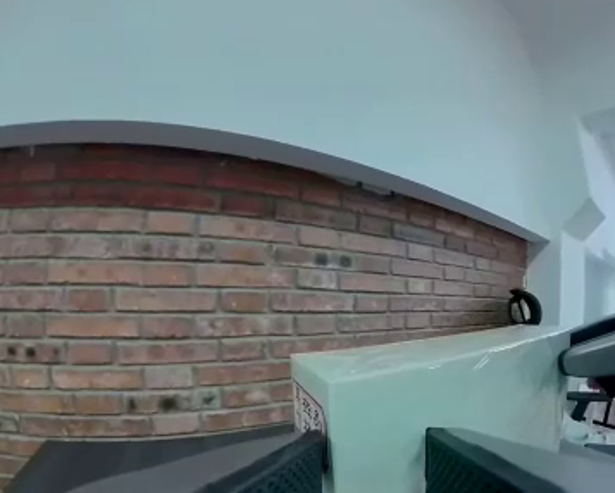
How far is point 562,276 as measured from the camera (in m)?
0.87

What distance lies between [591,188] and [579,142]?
258mm

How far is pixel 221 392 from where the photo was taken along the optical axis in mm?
582

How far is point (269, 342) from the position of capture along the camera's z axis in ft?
2.10

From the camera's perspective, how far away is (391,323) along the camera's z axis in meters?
0.76

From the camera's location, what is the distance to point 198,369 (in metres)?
0.58

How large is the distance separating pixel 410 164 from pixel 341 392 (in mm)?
729

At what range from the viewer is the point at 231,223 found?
66.2 cm

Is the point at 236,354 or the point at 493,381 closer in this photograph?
the point at 493,381

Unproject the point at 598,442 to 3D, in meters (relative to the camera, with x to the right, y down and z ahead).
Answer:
(1.031, 0.677, 0.381)

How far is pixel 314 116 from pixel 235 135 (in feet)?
0.62

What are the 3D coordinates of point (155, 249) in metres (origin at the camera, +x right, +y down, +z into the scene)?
(-0.353, -0.004, 0.600)

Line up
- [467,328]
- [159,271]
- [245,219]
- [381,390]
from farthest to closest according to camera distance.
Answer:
[467,328]
[245,219]
[159,271]
[381,390]

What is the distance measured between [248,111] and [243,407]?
2.271ft

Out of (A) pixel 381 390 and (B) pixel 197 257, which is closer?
(A) pixel 381 390

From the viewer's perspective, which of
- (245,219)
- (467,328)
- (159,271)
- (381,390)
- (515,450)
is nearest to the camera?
(515,450)

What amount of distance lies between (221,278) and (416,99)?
763 mm

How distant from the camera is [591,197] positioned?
31.18 inches

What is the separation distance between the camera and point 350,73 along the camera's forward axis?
0.67m

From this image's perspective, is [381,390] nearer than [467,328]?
Yes

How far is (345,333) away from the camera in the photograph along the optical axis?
70.6 centimetres

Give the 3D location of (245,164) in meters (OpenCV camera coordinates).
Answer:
(-0.162, -0.211, 0.692)

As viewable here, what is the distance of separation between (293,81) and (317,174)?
0.25 m
